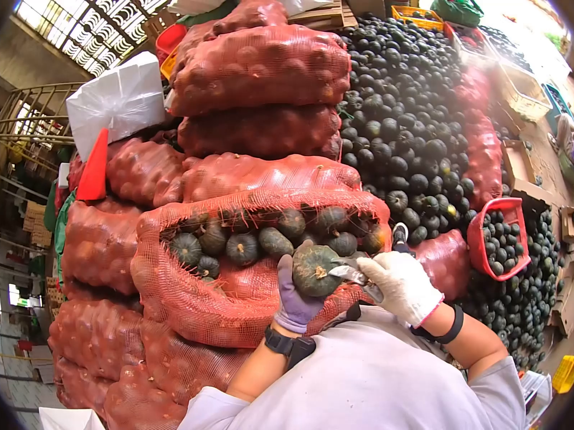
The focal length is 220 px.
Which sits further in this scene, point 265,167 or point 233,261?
point 265,167

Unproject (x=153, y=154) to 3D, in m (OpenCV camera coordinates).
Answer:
(-0.668, -0.305, 0.934)

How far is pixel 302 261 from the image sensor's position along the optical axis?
0.365 metres

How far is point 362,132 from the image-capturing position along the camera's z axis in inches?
45.89

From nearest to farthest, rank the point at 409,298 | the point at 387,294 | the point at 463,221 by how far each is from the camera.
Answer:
the point at 409,298 → the point at 387,294 → the point at 463,221

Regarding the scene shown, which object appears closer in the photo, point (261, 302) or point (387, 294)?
point (387, 294)

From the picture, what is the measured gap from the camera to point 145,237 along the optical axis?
508 mm

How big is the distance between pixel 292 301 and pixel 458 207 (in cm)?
122.1

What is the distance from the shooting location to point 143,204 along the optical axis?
3.075 feet

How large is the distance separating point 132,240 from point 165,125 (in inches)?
44.36

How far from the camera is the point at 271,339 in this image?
349 millimetres

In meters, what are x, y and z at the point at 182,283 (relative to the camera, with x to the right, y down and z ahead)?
(-0.267, 0.176, 0.501)

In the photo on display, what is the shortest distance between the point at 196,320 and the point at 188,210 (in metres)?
0.295

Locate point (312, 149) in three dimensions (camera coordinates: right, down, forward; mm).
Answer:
(114, -287, 937)

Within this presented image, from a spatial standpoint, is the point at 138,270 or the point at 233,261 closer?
the point at 138,270

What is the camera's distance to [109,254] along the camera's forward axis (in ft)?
2.095

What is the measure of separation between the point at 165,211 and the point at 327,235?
18.08 inches

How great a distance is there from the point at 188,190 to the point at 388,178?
99.3 centimetres

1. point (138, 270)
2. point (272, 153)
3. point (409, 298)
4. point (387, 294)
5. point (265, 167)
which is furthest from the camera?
point (272, 153)

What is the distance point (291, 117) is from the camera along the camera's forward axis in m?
0.799

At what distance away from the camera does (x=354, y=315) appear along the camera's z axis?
40.4 cm

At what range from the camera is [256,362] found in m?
0.334

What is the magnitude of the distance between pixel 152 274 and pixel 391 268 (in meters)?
0.544
